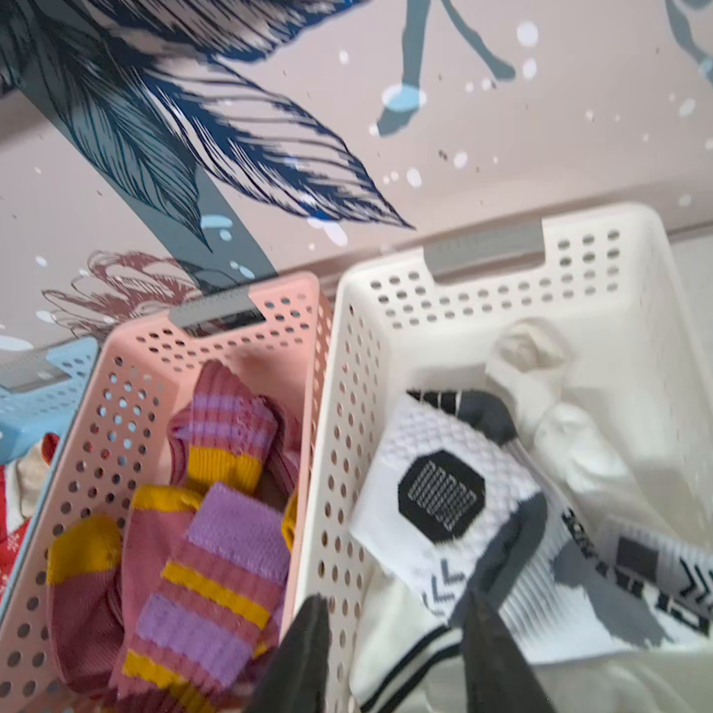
Question: Compute the lateral displacement of the white basket near [650, 288] from the center of the fingertips. Round it. Reply in plain English.
Answer: Measured left/right from the fingertips, the white basket near [650, 288] sits 16 cm right.

Question: What's the horizontal offset of the pink basket near [127, 402] from the tool tip in this view? Round it. Reply in plain English.
Answer: Laterally, the pink basket near [127, 402] lies away from the gripper tips by 23 cm left.

Question: Quick check: fingertips to the white basket near [650, 288], along the approach axis, how far? Round it. Reply in plain English.
Answer: The approach-axis offset between the TCP and the white basket near [650, 288] is 22 cm.

Question: Would the gripper still be short of the pink basket near [127, 402] after advancing 50 cm in the direction it points?
Answer: no

